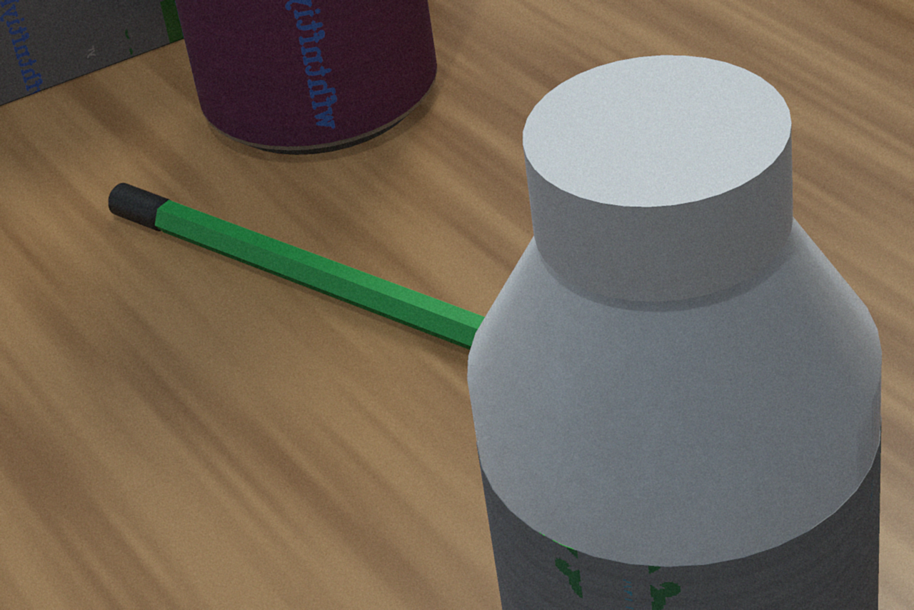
**Where along the depth axis is the bottle @ <675, 363>, counting from the camera, in cm?**
22

**From where the camera sits, does point <230, 106> lie nearer than point <697, 341>? (Y/N)**
N

**Is the camera closer to point <21, 44> than to point <328, 297>? (Y/N)**
N

**Measure point <410, 565> to the bottle @ <675, 363>, straight line. I need it in cm.**
12

**please estimate depth for point <463, 306>
I need it in cm.**
38

**Please report the distance between the lens and point <331, 338>. I need it in cm.**
37

**Tell me how far into the scene point <410, 565> sits, measured from the camera. I need it in cm.**
33

**Find the real distance, not the image one, between point <230, 106> and point <463, 306>. I need it in cm.**
8

